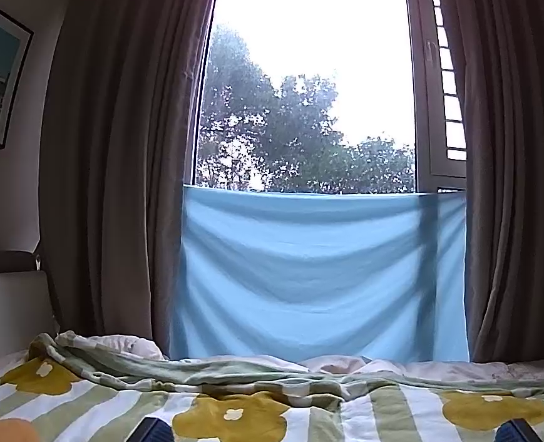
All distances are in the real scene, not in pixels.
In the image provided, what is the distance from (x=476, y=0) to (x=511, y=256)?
1006 mm

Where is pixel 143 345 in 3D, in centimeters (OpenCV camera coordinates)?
(-37.2, 33.0, 100.8)

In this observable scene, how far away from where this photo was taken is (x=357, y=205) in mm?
1351

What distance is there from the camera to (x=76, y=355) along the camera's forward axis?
2.969 feet

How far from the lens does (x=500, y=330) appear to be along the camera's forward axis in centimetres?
103.5

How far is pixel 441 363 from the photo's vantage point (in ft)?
3.28

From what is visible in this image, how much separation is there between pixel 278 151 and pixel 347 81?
1.300 feet

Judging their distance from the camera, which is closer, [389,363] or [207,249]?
[389,363]

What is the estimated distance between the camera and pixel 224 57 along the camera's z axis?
1509 mm

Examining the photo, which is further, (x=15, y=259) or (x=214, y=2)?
(x=214, y=2)

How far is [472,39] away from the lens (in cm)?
115.8

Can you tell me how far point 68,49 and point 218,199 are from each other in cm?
97.2

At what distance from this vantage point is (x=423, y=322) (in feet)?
4.16

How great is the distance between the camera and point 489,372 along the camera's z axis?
3.032ft

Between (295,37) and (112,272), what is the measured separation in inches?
44.86

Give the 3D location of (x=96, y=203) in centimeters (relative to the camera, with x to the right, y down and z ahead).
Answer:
(-61.5, -8.9, 125.6)

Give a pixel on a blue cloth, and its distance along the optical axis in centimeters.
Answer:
(320, 274), 132.9 centimeters

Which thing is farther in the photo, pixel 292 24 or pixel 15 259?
pixel 292 24
